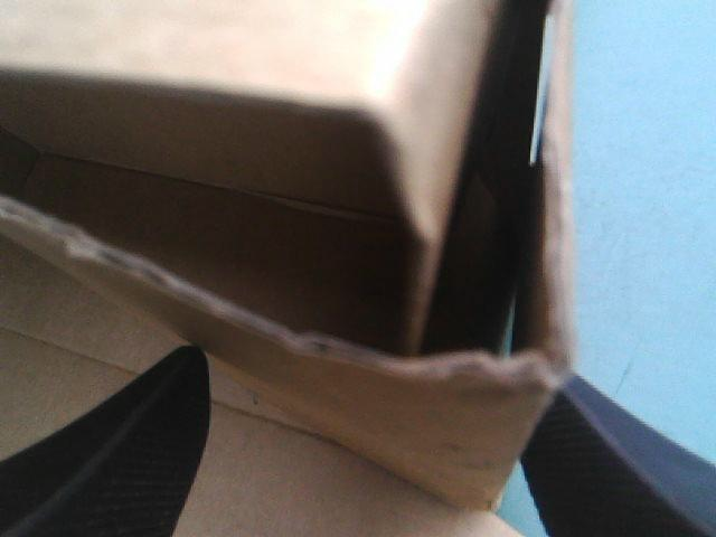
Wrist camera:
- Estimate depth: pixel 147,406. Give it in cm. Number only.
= 9.1
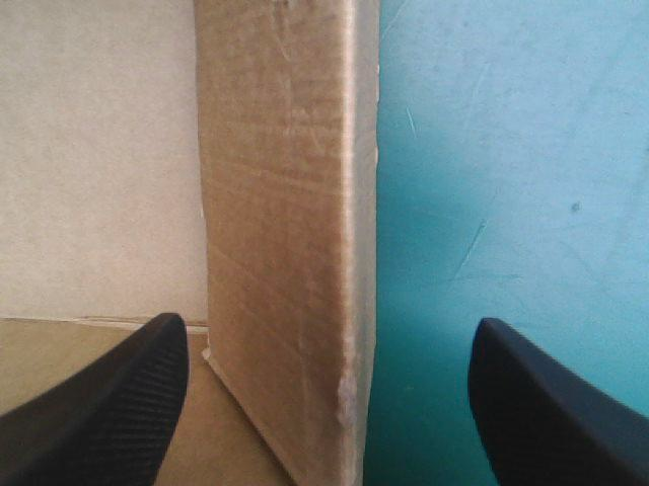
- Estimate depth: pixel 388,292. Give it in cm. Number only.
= 22.4
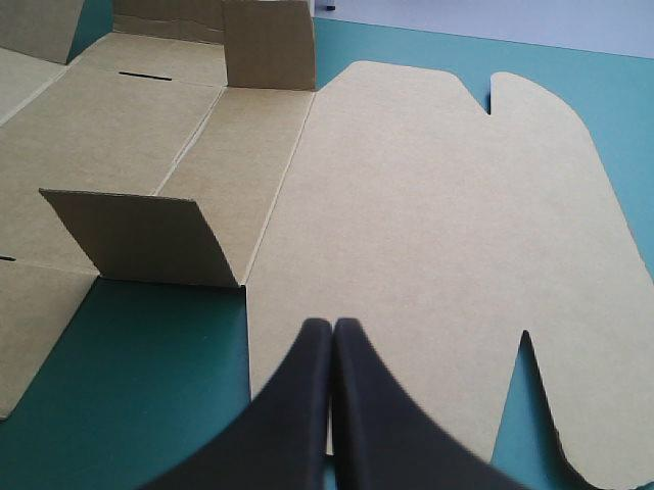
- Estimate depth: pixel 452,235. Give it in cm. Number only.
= 39.0
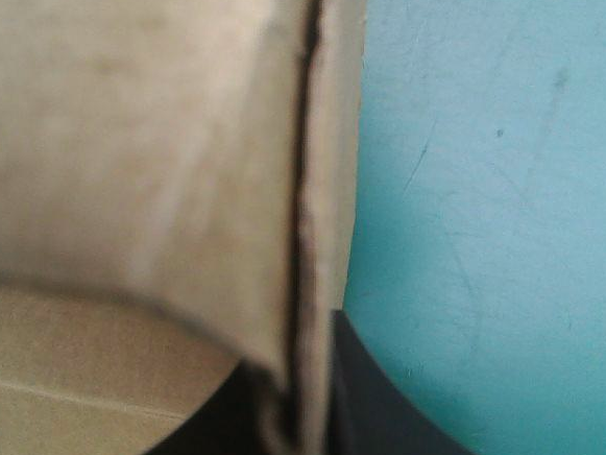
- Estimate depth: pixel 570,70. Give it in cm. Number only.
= 25.0
